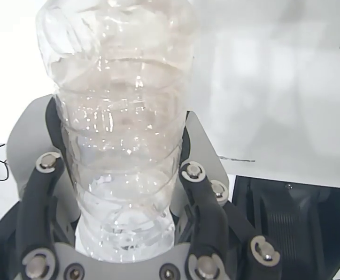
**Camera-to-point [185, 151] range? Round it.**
11 centimetres

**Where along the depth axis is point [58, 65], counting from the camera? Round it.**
7 centimetres

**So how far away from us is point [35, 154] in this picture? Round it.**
9 centimetres

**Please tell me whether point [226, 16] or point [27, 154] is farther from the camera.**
point [226, 16]

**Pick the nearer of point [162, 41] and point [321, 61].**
point [162, 41]

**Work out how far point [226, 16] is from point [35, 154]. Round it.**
14 centimetres

